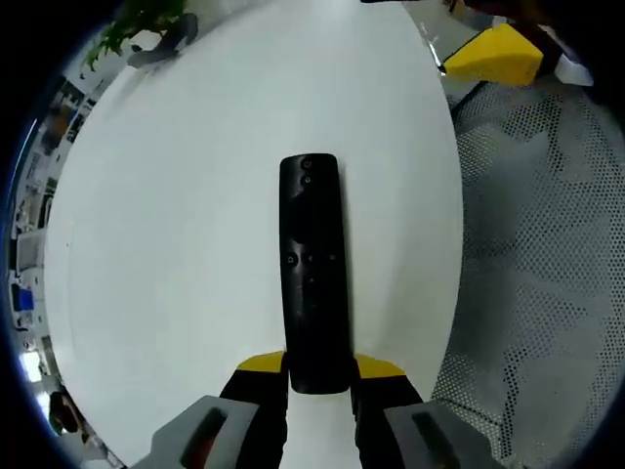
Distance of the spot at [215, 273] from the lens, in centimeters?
13.9 cm
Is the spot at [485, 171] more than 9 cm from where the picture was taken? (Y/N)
Y
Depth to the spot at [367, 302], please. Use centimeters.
13.2 cm
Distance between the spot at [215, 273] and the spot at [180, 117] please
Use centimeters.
19.0 cm
